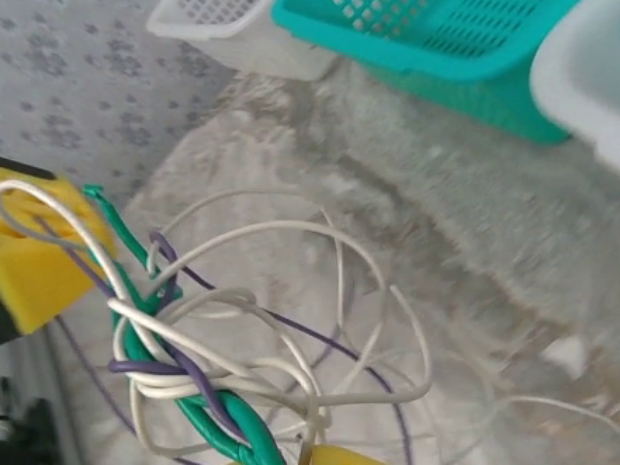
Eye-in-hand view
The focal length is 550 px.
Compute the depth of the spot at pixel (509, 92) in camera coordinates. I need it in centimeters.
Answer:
27.8 cm
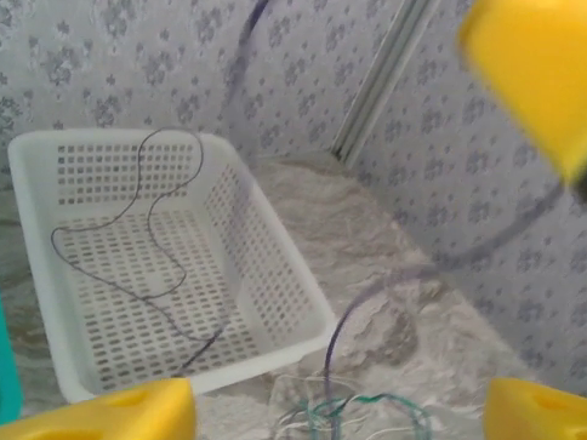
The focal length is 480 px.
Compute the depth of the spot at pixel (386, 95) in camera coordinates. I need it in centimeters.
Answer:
90.2 cm
